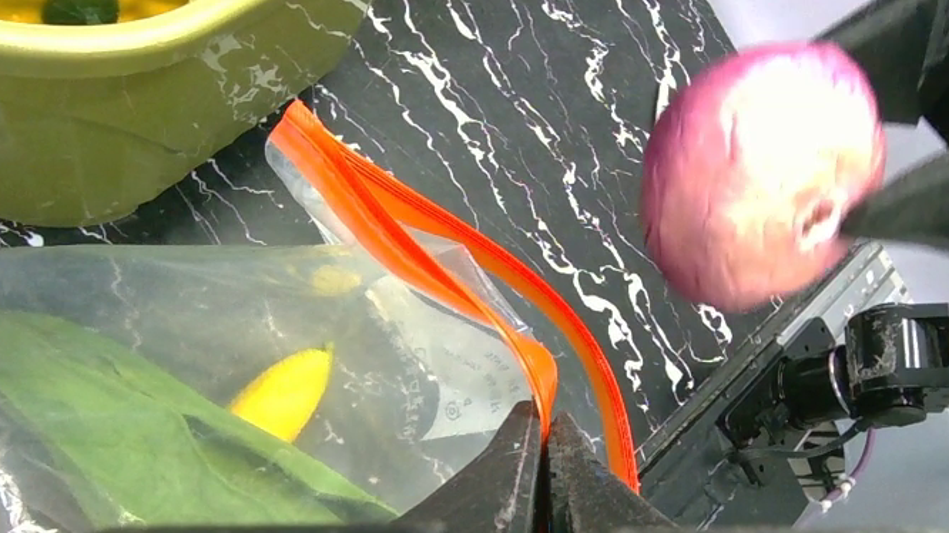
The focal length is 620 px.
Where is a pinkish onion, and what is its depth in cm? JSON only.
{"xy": [765, 147], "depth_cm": 14.8}
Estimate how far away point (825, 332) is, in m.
0.615
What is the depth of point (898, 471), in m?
0.643
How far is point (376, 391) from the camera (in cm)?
35.0
